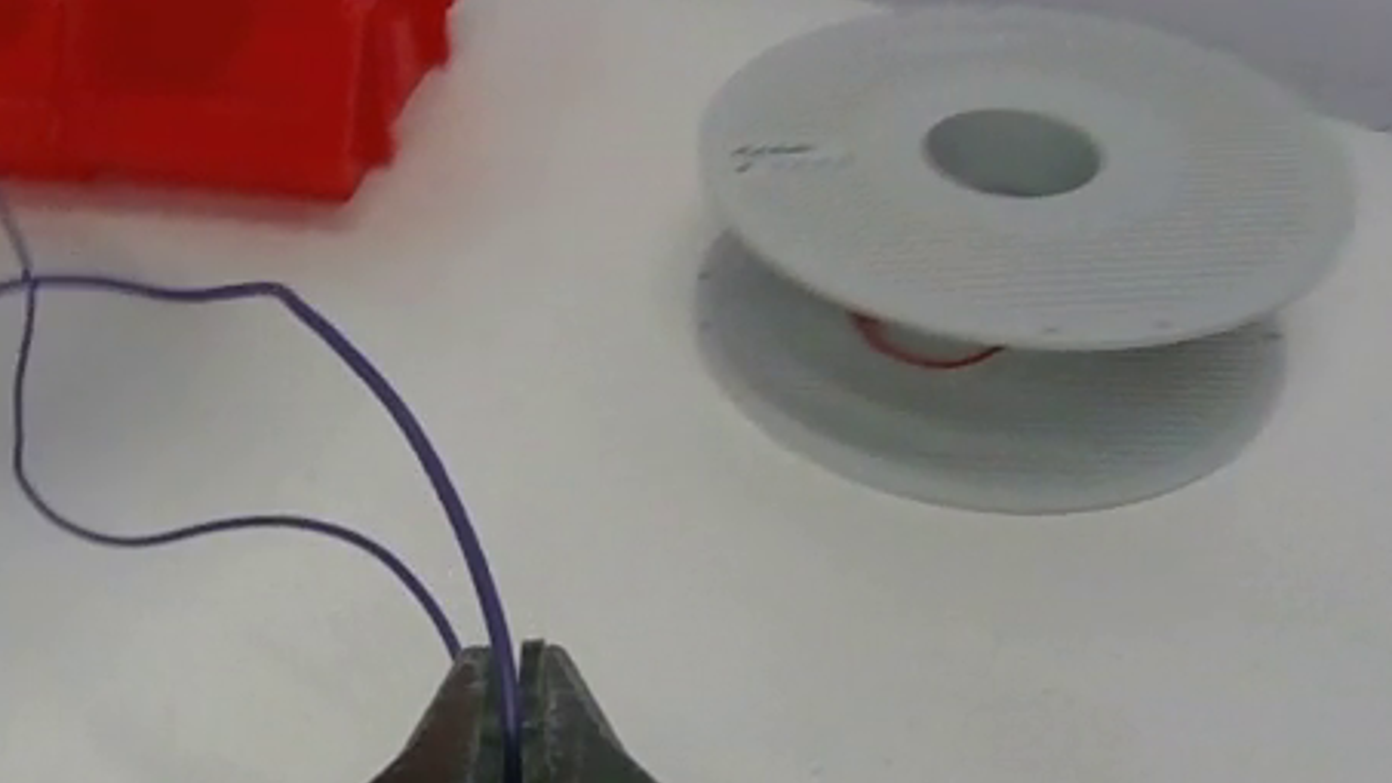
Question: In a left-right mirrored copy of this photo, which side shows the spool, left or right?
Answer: left

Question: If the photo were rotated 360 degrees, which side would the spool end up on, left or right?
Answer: right

